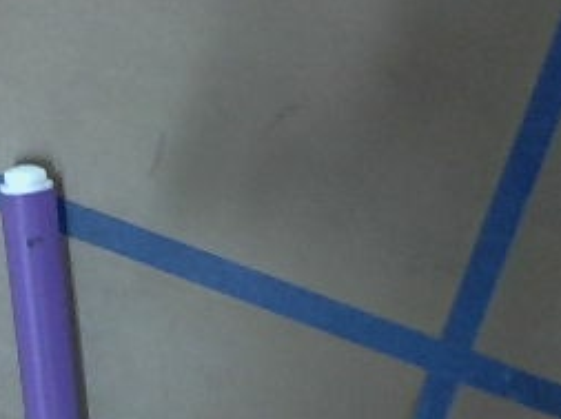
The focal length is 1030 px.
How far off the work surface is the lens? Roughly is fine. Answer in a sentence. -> The camera is 29 cm above the work surface.
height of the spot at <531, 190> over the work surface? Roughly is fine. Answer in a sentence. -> Relative to the work surface, the height of the spot at <531, 190> is 0 cm.
